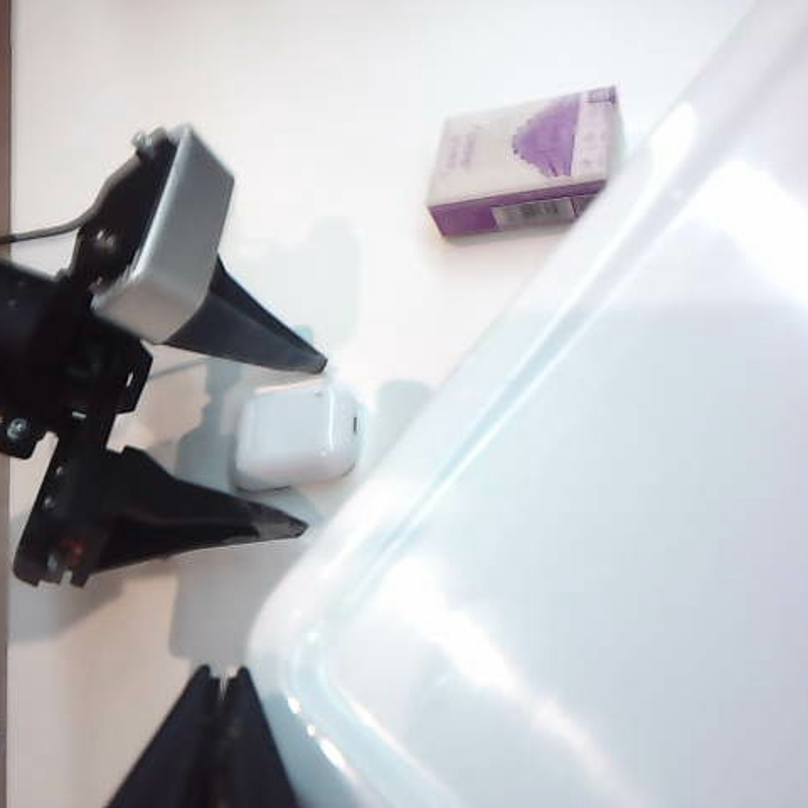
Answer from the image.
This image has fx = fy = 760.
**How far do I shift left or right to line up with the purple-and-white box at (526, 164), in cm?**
9.8 to the right

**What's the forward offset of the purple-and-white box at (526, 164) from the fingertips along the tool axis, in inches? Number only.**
10.4

